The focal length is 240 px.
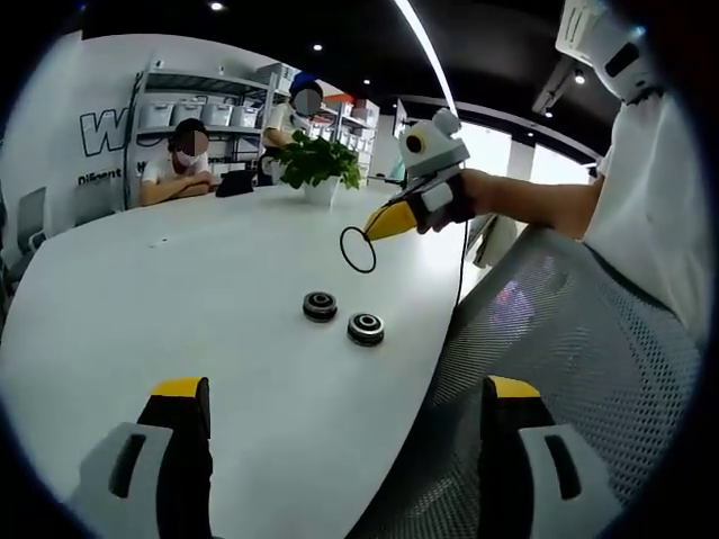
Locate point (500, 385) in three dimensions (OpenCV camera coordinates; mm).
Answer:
(67, 54, 88)

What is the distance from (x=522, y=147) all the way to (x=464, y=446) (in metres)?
6.25

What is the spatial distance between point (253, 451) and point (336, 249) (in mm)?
428

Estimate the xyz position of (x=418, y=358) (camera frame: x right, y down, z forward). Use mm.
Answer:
(66, 100, 249)

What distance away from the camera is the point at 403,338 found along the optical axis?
27.9cm

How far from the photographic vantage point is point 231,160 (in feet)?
8.28

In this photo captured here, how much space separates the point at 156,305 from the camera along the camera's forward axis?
23.2cm

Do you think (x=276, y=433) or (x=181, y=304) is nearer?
(x=276, y=433)

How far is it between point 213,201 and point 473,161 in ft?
18.56

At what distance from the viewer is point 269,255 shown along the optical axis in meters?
0.43

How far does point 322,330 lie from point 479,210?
0.841 ft

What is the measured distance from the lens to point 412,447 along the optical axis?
159mm

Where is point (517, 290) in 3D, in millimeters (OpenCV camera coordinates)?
(197, 26, 248)

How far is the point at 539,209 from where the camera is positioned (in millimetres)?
257

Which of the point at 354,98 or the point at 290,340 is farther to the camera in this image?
the point at 354,98

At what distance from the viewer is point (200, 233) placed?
1.582 ft

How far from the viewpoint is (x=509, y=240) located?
2.753 ft

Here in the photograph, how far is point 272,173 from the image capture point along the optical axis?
1.43 m

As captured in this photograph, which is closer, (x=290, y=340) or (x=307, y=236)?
(x=290, y=340)

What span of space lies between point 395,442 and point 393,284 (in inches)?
11.01

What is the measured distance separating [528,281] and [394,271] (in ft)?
0.84

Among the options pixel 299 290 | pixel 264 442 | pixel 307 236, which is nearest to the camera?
pixel 264 442

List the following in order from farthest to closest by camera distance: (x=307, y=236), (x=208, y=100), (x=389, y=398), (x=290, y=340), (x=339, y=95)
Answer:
(x=339, y=95) → (x=208, y=100) → (x=307, y=236) → (x=290, y=340) → (x=389, y=398)
